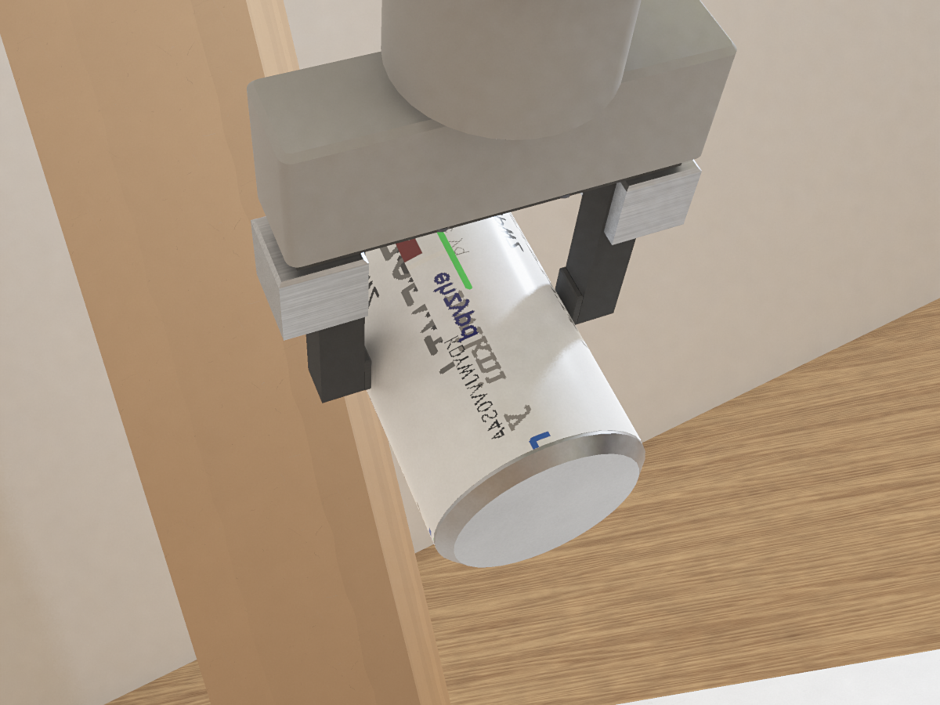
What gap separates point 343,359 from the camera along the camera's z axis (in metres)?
0.330

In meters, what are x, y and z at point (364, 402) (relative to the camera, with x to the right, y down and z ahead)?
(-0.109, 0.051, 1.212)

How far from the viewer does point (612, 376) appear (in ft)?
9.994

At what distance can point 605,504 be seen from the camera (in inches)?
13.62

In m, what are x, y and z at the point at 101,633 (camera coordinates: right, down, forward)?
(-0.758, 0.577, 2.413)

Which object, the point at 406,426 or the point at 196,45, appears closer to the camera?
the point at 406,426

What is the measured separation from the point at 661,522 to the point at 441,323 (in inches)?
96.43

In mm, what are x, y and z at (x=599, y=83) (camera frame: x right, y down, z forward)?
(27, -57, 248)

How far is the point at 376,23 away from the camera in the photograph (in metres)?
2.520

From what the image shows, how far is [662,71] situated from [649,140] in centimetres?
2.3

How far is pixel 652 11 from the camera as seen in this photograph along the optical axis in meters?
0.284

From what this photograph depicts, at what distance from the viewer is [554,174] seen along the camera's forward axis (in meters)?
0.288

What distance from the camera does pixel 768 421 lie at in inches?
122.42

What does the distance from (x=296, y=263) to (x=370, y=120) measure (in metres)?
0.041

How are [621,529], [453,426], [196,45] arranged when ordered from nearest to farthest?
[453,426] → [196,45] → [621,529]

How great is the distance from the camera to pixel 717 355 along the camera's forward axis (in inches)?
127.56

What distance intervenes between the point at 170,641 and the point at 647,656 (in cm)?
101.2

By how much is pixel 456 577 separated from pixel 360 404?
154.0 cm

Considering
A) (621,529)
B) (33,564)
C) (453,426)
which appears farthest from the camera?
(621,529)

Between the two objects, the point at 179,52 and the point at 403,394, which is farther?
the point at 179,52

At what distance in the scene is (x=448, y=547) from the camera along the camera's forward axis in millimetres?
328

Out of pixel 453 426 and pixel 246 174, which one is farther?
pixel 246 174

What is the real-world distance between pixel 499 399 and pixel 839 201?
3.298 meters
